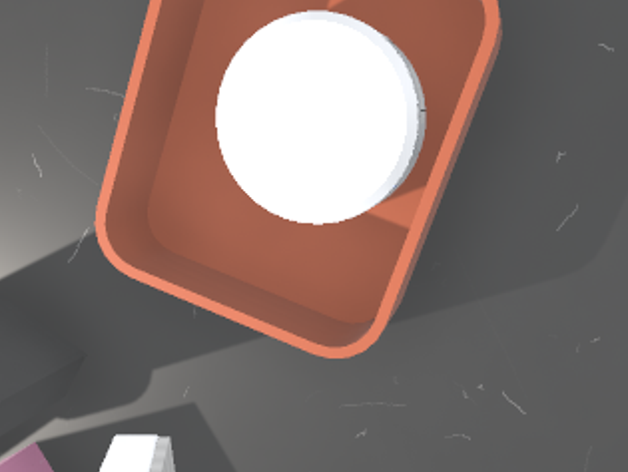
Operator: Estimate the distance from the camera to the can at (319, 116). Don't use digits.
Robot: Thirty-two centimetres
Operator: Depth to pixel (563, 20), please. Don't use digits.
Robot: Thirty-three centimetres
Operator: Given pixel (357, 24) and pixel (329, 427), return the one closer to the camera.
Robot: Pixel (357, 24)
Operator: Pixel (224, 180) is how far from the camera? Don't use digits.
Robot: Thirty-seven centimetres
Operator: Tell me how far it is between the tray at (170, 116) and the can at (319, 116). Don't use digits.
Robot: Nine centimetres
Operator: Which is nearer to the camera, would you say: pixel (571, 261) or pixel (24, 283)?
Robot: Pixel (571, 261)
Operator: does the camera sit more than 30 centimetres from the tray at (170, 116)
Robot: Yes
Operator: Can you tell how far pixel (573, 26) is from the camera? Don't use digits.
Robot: Thirty-three centimetres
